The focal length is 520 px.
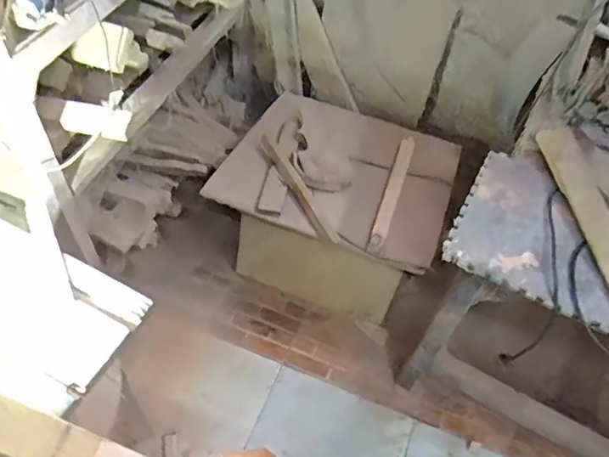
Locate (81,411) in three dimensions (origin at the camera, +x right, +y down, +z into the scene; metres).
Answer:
(-0.376, 0.309, 0.874)

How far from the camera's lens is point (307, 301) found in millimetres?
1608

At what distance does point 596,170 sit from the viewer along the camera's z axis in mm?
956

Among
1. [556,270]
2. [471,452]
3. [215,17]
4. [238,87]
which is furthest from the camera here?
[238,87]

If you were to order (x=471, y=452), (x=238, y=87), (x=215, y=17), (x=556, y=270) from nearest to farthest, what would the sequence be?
(x=556, y=270) < (x=471, y=452) < (x=215, y=17) < (x=238, y=87)

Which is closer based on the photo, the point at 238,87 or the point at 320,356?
the point at 320,356

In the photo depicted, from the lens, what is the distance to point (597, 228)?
90.2 cm

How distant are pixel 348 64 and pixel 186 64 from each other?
514mm

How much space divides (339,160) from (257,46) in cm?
56.1

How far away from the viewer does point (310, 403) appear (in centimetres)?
140.7

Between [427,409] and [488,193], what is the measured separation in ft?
2.438

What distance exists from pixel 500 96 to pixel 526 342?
71.6 cm

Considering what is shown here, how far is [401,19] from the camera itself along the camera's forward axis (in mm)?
1440

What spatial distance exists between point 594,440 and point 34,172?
4.547 feet

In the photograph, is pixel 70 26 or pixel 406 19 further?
pixel 406 19

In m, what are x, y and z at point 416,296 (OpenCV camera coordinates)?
(0.319, 0.195, 1.472)

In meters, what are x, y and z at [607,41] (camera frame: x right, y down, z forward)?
(0.541, -0.334, 0.924)

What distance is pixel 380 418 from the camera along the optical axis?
4.589 feet

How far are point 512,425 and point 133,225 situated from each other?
3.695ft

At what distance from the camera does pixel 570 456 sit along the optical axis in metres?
1.339

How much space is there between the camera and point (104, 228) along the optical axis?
1.261 meters

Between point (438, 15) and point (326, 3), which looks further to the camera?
point (326, 3)

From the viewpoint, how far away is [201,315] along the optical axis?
157.6cm
